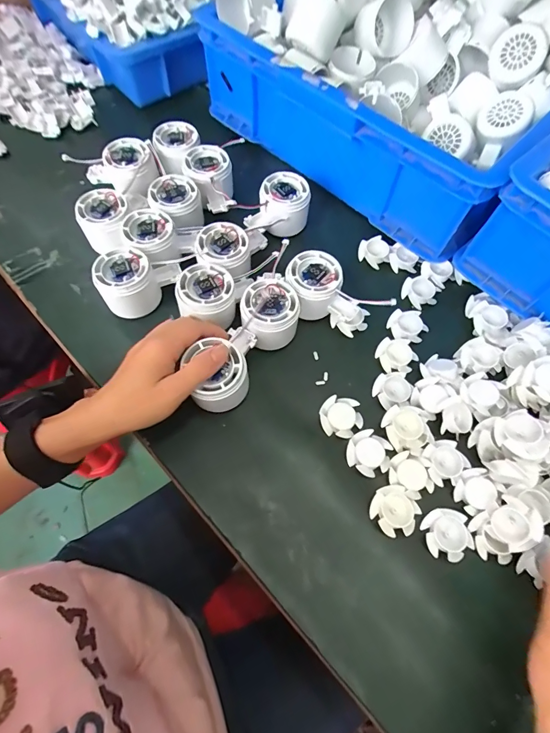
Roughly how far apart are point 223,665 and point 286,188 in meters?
0.60

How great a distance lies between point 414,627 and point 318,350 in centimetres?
25.7

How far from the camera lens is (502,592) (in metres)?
0.30

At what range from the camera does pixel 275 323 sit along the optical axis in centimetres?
35.5

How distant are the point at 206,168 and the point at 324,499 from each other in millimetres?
393

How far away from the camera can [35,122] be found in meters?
0.52

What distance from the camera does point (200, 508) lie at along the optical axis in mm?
323

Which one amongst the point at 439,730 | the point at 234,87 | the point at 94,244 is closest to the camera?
the point at 439,730

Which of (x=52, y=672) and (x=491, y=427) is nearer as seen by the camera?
(x=52, y=672)

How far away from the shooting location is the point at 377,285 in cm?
45.4

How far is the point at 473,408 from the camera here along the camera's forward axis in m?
0.36

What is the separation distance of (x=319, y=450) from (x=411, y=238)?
0.28 meters

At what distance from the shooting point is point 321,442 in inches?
13.96

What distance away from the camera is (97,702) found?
7.52 inches

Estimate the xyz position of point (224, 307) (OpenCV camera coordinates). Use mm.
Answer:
(-49, -58, 362)

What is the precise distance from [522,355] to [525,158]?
18.2 cm

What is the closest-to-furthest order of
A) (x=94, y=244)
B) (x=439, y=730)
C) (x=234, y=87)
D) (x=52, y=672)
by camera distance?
(x=52, y=672) < (x=439, y=730) < (x=94, y=244) < (x=234, y=87)

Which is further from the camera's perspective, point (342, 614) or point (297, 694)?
point (297, 694)

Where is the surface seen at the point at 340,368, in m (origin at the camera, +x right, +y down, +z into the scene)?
(0.069, 0.003, 0.393)

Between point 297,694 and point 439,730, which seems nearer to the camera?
point 439,730

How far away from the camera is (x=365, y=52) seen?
1.580 feet

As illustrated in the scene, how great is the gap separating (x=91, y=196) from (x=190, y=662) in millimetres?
495

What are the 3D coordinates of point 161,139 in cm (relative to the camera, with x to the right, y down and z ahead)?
(-14.1, -28.2, 46.3)
